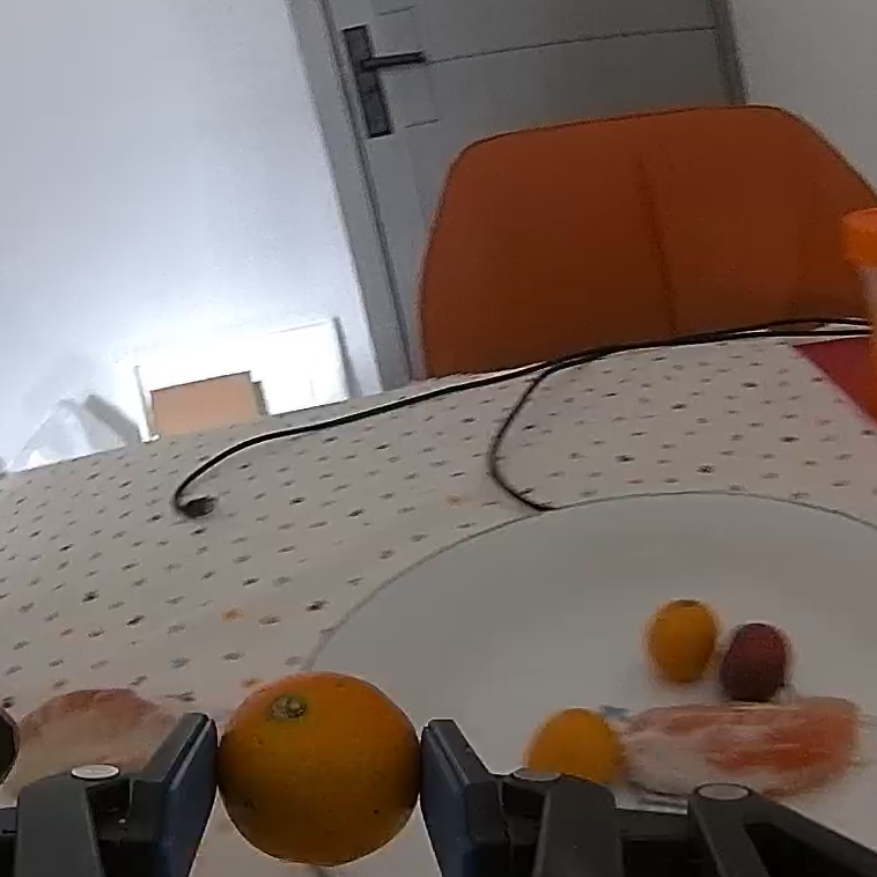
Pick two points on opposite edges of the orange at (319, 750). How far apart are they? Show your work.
True span: about 3.0 cm
Endpoints: (319, 672), (319, 867)
Span in pixels = 867 - 672 = 195 px
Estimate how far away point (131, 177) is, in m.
1.73
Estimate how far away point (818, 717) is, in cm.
20.0
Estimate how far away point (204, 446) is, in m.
0.61
